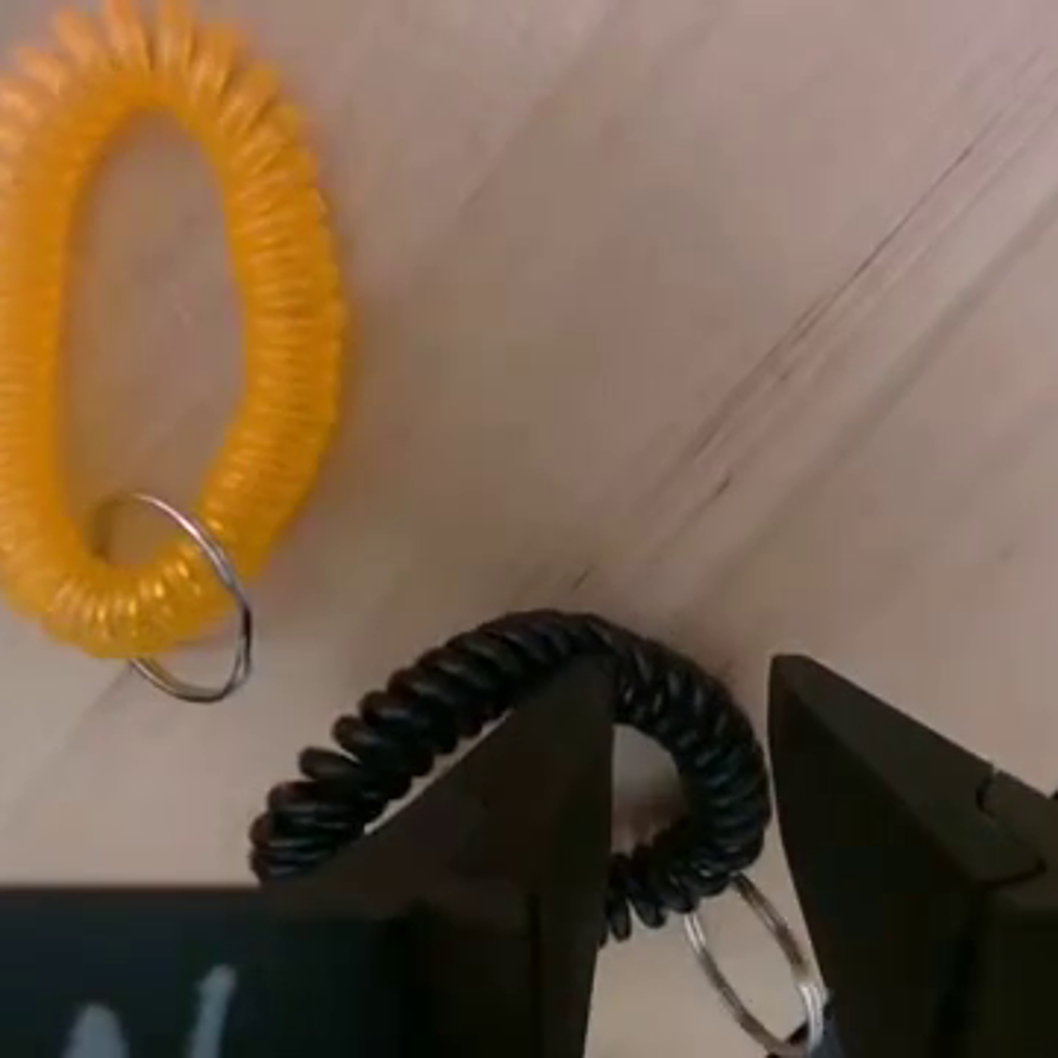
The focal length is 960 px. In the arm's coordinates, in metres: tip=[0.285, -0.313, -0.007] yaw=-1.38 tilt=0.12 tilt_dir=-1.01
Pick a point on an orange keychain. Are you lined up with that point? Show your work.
Orange keychain: at (142, 324)
Going straight down, the gripper lands at: (695, 703)
Offset right in the image ≈ -0.055 m
Offset up in the image ≈ 0.044 m
Image right, in the arm's axes = (cos(yaw), sin(yaw)) = (cos(-1.38), sin(-1.38)) = (0.190, -0.982)
Image up, in the arm's axes = (-sin(yaw), cos(yaw)) = (0.982, 0.190)
Move = offset right × image right + offset up × image up = -0.055 × (0.190, -0.982) + 0.044 × (0.982, 0.190) = (0.033, 0.062) m
Target = tip + move = (0.285, -0.313) + (0.033, 0.062) = (0.318, -0.251) m
Distance to move = √(0.033² + 0.062²) = 0.070 m
Lined up (within 0.02 m)? 0.070 ≥ 0.02, so no
